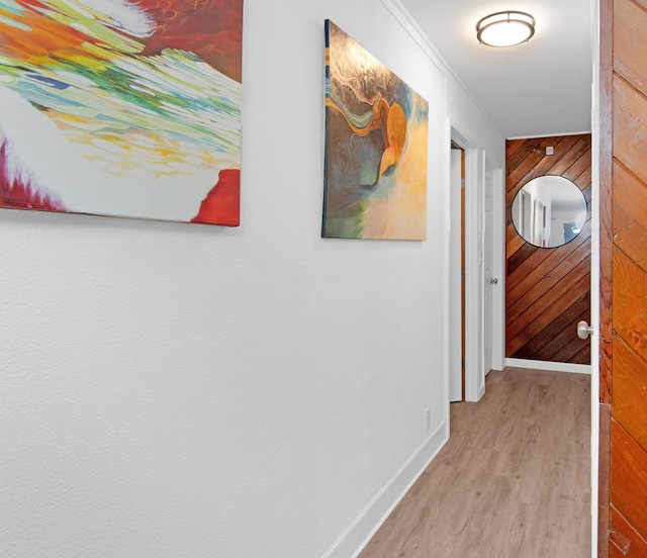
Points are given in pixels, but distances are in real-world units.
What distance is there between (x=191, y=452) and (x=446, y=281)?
244cm

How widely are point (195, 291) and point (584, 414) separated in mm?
3584

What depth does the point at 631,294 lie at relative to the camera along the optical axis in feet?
4.41

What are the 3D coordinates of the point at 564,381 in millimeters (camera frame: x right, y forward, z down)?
(2199, 4988, 936)

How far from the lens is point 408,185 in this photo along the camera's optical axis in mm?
2666

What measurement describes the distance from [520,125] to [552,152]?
1.98 feet

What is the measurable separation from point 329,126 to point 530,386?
3722 millimetres

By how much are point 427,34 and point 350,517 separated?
2.43 m

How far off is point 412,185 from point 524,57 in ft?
4.02

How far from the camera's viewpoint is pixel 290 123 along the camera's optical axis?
1.74 metres

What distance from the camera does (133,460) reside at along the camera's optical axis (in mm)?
1188

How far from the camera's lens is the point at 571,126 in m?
4.98

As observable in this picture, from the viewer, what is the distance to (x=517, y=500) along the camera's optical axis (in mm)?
2682

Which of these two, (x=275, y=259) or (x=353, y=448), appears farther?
(x=353, y=448)

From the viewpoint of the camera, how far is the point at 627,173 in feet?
4.41

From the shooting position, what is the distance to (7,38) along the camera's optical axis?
0.88 meters

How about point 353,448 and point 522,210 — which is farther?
point 522,210

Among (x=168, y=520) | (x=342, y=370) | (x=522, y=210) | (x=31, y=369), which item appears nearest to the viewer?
(x=31, y=369)

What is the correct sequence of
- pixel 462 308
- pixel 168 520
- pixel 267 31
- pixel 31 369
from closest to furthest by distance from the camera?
pixel 31 369, pixel 168 520, pixel 267 31, pixel 462 308

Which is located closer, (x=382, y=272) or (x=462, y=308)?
(x=382, y=272)

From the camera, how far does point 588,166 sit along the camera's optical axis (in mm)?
5188

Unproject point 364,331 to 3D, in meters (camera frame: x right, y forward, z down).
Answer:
(0.17, 2.28, 0.22)

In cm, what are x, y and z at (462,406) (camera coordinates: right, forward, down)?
(108, 424, 99)
